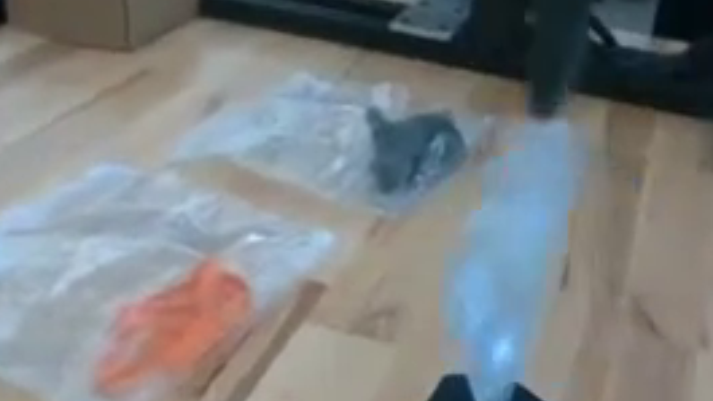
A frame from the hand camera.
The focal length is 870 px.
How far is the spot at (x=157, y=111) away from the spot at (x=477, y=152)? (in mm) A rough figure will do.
206
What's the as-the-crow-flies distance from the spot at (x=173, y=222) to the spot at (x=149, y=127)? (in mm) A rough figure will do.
125
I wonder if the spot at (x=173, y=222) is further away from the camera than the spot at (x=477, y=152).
No
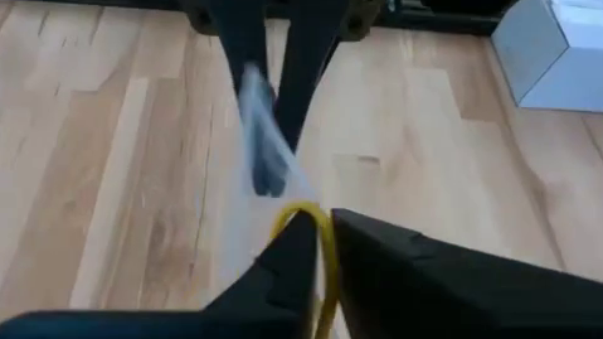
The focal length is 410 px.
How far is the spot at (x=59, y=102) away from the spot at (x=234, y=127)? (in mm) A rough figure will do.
151
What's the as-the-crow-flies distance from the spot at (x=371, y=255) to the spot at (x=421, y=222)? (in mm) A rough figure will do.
259
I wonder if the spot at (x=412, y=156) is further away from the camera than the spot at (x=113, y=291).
Yes
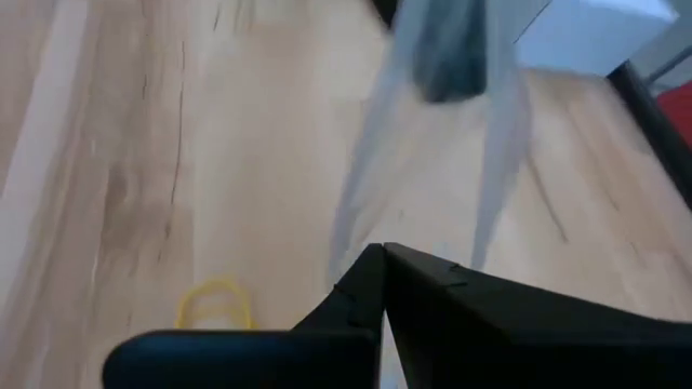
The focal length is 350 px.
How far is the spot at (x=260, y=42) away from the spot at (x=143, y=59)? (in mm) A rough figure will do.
84
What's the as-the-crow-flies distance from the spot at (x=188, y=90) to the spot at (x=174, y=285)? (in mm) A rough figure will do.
130
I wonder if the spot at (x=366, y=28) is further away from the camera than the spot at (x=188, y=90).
Yes
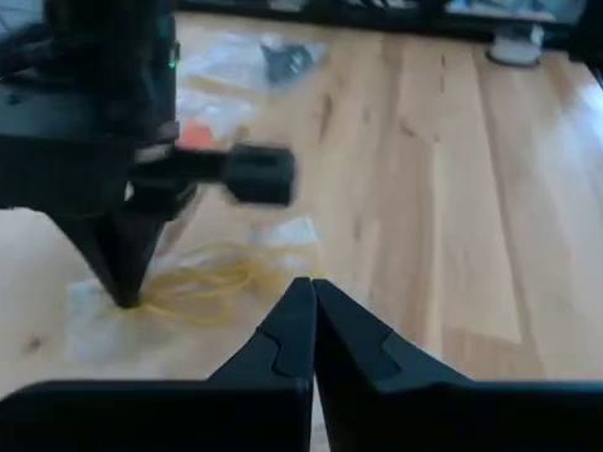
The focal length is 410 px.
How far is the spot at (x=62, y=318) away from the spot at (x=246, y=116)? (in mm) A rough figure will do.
257
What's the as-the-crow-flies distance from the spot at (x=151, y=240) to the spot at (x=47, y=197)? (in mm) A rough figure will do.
76
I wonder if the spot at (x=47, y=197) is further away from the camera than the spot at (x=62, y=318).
No
